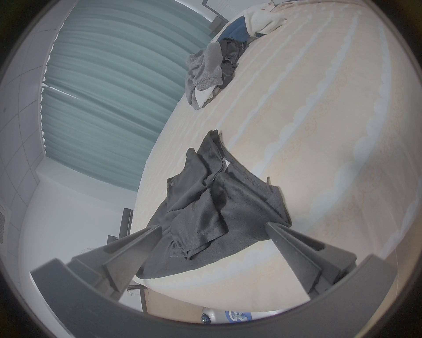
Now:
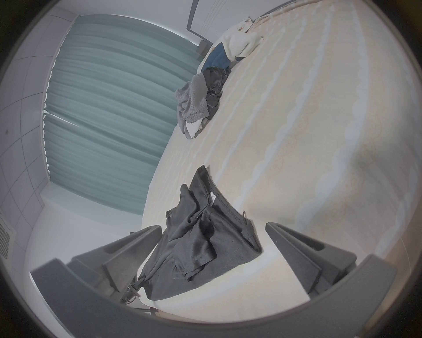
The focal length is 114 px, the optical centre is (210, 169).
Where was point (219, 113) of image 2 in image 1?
[234, 82]
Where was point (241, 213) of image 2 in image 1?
[264, 179]
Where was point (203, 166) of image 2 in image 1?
[215, 130]
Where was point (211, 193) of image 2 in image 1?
[224, 159]
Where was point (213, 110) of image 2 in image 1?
[228, 79]
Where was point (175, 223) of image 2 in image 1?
[178, 192]
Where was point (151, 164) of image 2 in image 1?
[150, 140]
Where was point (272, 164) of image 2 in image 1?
[303, 126]
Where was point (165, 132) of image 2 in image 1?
[168, 108]
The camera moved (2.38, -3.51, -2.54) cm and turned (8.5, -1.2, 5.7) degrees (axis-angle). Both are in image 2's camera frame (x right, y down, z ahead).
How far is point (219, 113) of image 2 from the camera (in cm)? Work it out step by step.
In image 1: (234, 82)
Lens distortion: too large to triangulate
Estimated depth: about 31.4 cm
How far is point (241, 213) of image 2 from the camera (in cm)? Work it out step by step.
In image 1: (264, 179)
Lens distortion: small
With the camera's turn undone = (264, 179) rotated by (-8.5, 1.2, -5.7) degrees = (270, 191)
Disparity in x = 270 - 241 = 29 px
Pixels from centre = 270 - 210 = 60 px
Depth = (focal length * move right - pixels from centre * move ahead) / disparity = (114 * 2.38 - 60 * (-2.54)) / 29 = (271.32 - (-152.4)) / 29 = 423.72 / 29 = 14.6 cm
